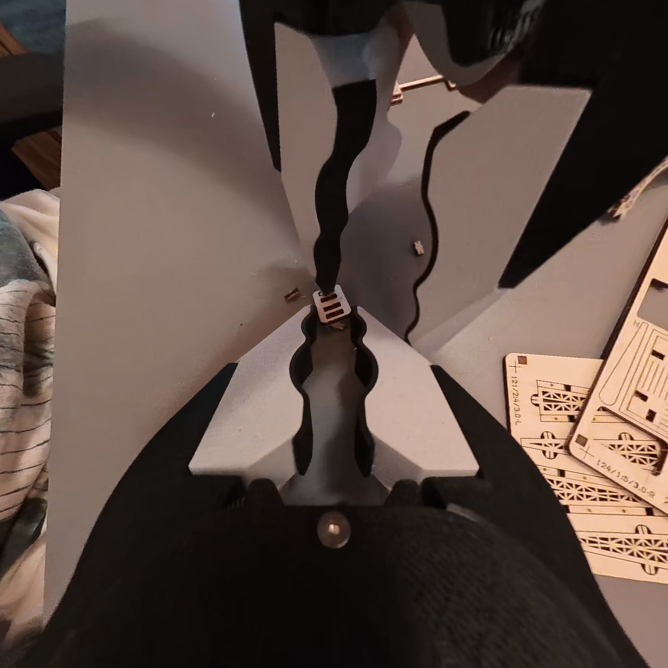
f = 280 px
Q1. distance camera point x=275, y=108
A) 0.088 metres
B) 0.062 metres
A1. A)

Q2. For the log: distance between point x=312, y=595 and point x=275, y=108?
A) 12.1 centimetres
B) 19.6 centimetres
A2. A)

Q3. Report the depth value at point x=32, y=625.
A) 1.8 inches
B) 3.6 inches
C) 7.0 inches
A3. C)

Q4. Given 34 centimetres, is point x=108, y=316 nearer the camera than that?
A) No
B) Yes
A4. B)

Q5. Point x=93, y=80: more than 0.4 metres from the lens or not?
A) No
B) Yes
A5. A)

